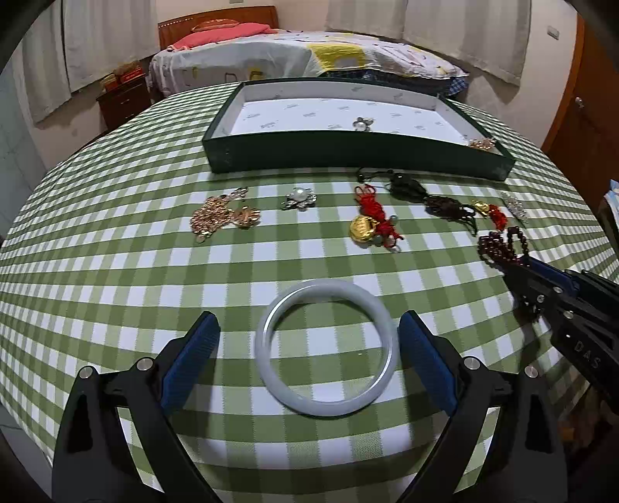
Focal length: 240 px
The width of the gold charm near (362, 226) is 17 mm.
